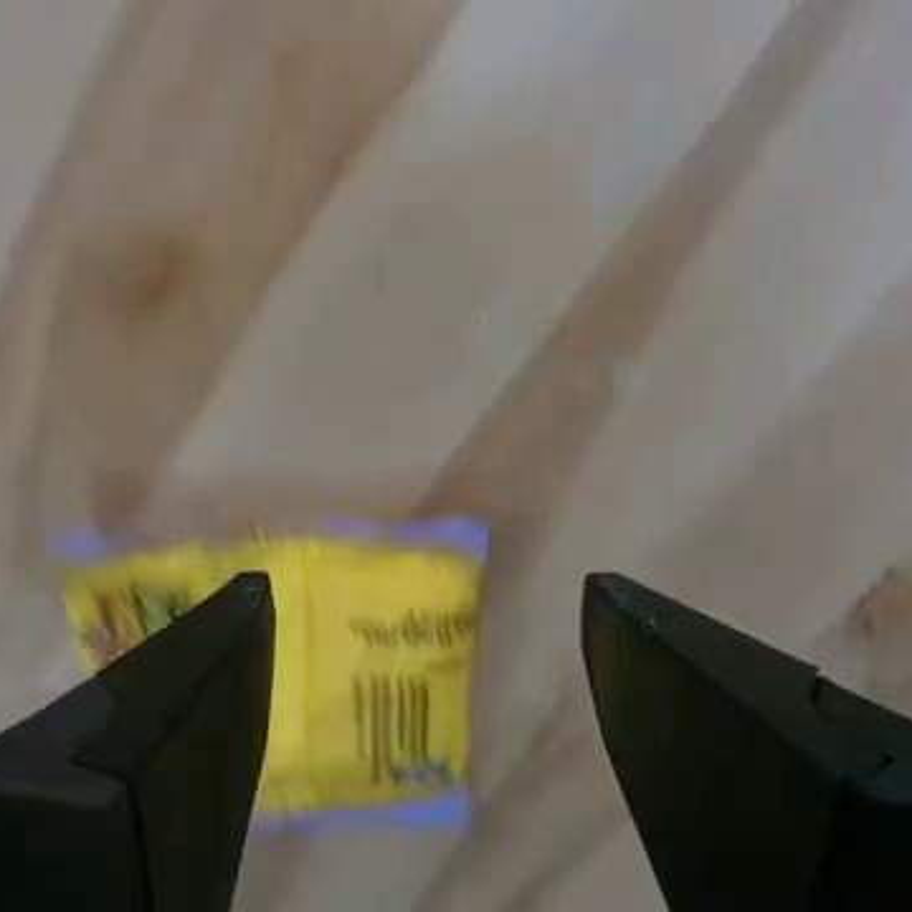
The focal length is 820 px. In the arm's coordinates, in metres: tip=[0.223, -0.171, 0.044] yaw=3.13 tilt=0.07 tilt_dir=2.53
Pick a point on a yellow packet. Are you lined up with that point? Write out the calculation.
Yellow packet: at (376, 596)
Where the gripper would land: (392, 454)
Gap right in the picture ~ -0.005 m
Gap up in the picture ~ -0.022 m
Picture right, in the arm's axes = (cos(yaw), sin(yaw)) = (cos(3.13), sin(3.13)) = (-1.000, 0.012)
Picture up, in the arm's axes = (-sin(yaw), cos(yaw)) = (-0.012, -1.000)
Move = gap right * picture right + gap up * picture up = -0.005 * (-1.000, 0.012) + (-0.022) * (-0.012, -1.000) = (0.005, 0.022) m
Goal = tip + move = (0.223, -0.171) + (0.005, 0.022) = (0.228, -0.149) m
Distance to move = sqrt(0.005**2 + 0.022**2) = 0.023 m
Lined up (within 0.02 m)? 0.023 >= 0.02, so no
